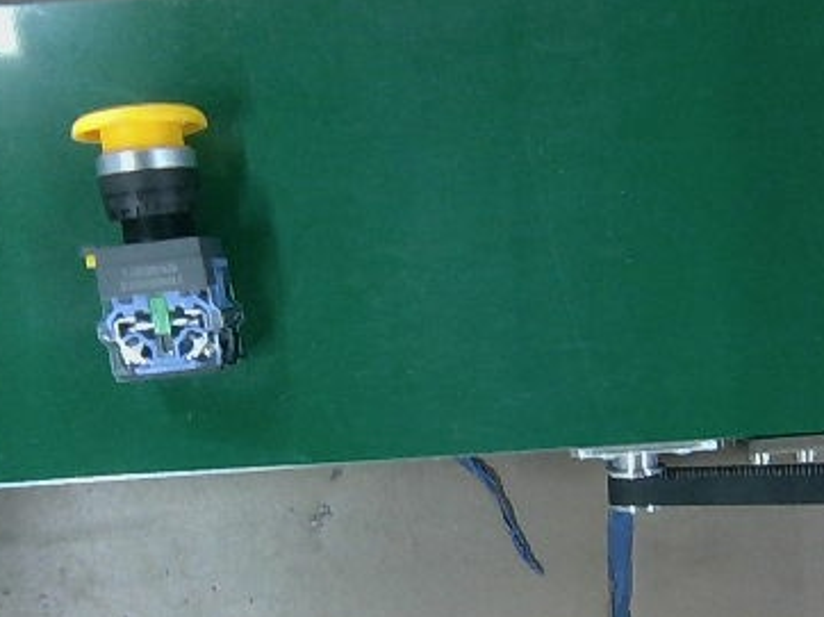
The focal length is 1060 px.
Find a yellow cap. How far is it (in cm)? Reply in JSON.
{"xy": [144, 126], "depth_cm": 31.4}
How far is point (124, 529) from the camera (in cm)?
41.9
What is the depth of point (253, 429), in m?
0.342
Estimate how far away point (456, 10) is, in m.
0.326
